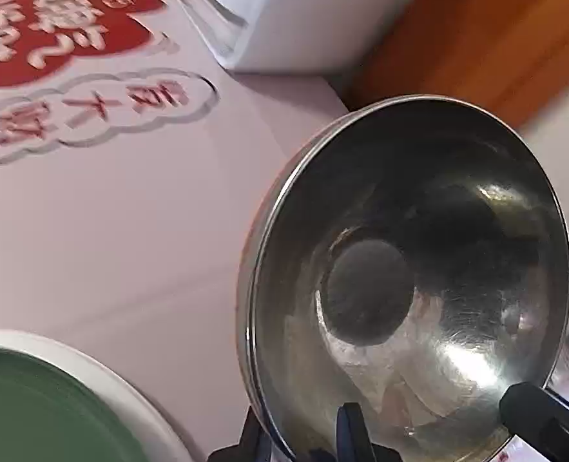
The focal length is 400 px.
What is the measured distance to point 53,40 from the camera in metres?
0.33

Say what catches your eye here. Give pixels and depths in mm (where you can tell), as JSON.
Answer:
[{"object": "shiny steel bowl", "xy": [405, 293], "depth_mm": 140}, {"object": "orange wooden door", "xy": [527, 9]}, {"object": "table", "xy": [76, 241], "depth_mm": 230}]

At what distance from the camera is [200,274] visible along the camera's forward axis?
0.818 feet

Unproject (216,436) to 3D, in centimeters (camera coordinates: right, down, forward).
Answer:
(-3.9, 11.3, 19.8)

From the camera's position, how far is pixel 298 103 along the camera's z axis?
38.3 centimetres

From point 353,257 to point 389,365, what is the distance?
0.04 meters

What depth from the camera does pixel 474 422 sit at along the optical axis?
0.395ft

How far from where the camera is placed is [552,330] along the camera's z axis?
124 mm

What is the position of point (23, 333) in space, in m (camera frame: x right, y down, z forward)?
(-0.139, 0.046, 0.172)

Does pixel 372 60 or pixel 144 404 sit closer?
pixel 144 404

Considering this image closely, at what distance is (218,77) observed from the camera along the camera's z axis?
0.36 meters

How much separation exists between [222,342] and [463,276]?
148 millimetres

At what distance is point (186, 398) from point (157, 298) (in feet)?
0.21

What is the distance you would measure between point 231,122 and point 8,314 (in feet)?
0.76

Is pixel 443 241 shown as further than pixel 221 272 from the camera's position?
No

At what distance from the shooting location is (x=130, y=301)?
0.732ft

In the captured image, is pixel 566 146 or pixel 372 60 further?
pixel 372 60

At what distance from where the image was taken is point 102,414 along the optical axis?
0.14 m
